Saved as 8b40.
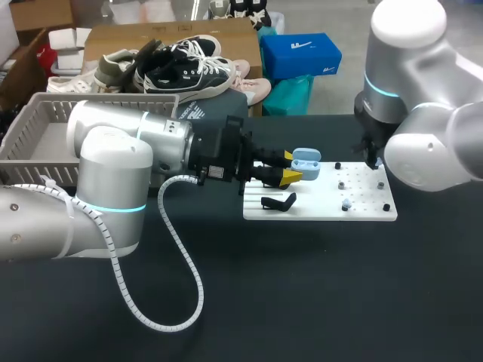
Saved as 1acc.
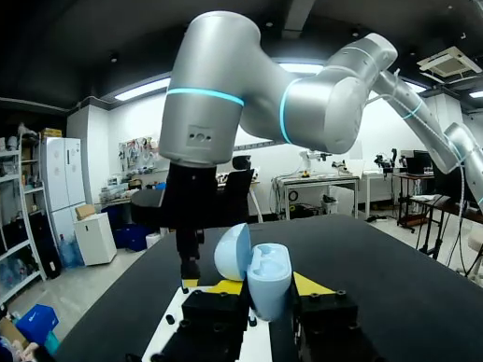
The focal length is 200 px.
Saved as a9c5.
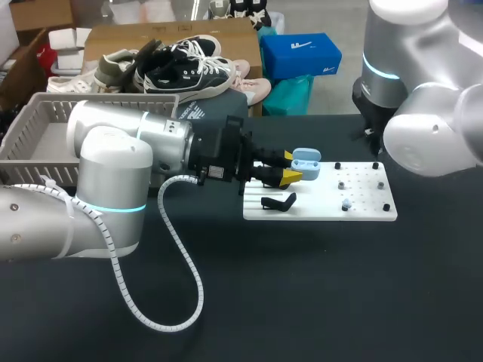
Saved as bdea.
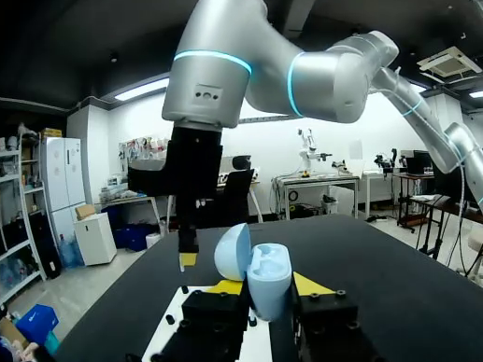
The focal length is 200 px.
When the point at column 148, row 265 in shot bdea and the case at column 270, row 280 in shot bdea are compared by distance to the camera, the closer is the case at column 270, row 280 in shot bdea.
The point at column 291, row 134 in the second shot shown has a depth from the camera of 0.23 m.
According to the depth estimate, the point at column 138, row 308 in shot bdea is 0.26 m from the camera.
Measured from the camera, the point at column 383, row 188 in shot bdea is 2.86 m away.
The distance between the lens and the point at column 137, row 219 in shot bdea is 3.09 m.
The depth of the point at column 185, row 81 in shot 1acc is 0.19 m.
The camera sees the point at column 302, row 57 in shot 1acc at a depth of 2.46 m.
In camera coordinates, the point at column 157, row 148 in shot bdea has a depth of 3.14 m.
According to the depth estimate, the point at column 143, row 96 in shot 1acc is 3.16 m from the camera.
